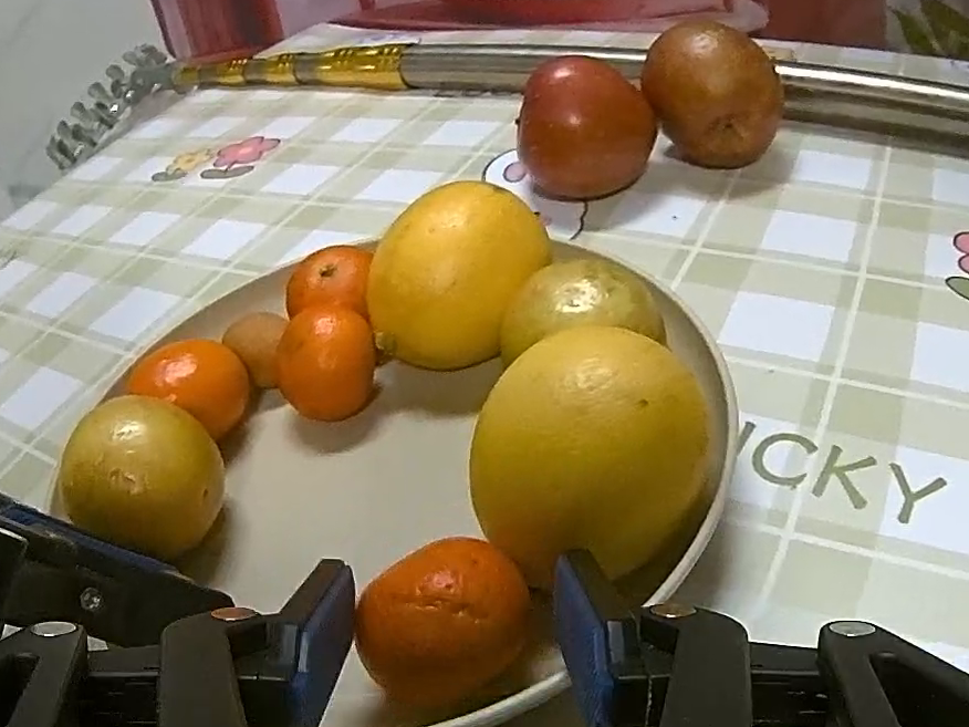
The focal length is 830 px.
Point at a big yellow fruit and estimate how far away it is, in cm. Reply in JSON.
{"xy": [590, 446], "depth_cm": 16.7}
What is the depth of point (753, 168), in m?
0.35
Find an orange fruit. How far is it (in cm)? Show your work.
Location: (441, 621)
Edge pixels: (403, 557), (485, 686)
Apparent size = √((485 - 403)² + (686 - 557)²) = 153 px
Actual size ≈ 2.8 cm
Depth = focal length · actual size / apparent size = 830 · 2.8 / 153 = 15.2 cm
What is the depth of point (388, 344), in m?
0.25
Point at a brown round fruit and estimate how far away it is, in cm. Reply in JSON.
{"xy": [712, 86], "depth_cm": 31.8}
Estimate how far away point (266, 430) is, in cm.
26.4
